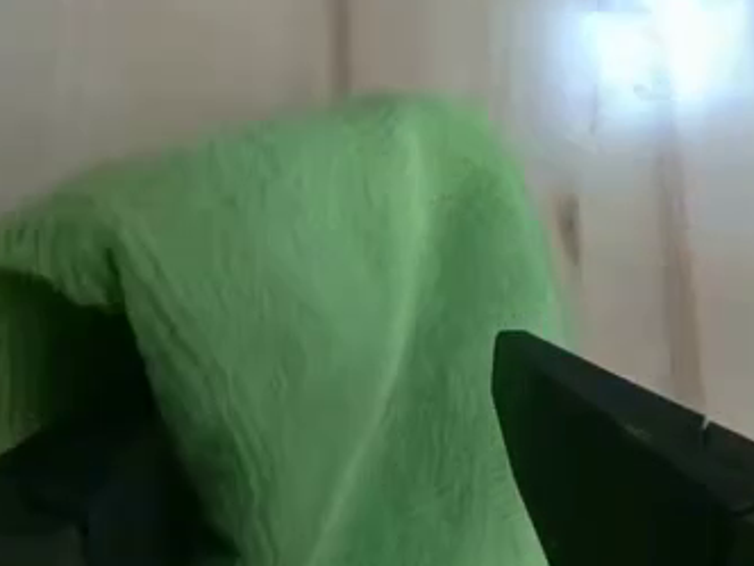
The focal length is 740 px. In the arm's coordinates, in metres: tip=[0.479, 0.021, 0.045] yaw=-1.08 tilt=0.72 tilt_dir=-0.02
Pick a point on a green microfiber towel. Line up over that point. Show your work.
Green microfiber towel: at (303, 401)
Spot straight below the gripper: (345, 370)
Gap right in the image: about -0.010 m
Gap up in the image: about -0.005 m
Image right, in the arm's axes = (cos(yaw), sin(yaw)) = (cos(-1.08), sin(-1.08)) = (0.471, -0.882)
Image up, in the arm's axes = (-sin(yaw), cos(yaw)) = (0.882, 0.471)
Move = gap right * image right + gap up * image up = -0.010 * (0.471, -0.882) + (-0.005) * (0.882, 0.471) = (-0.009, 0.006) m
Goal = tip + move = (0.479, 0.021) + (-0.009, 0.006) = (0.470, 0.027) m
Distance to move = sqrt((-0.009)^2 + 0.006^2) = 0.011 m
Lined up before moving (within 0.02 m)? 0.011 < 0.02, so yes
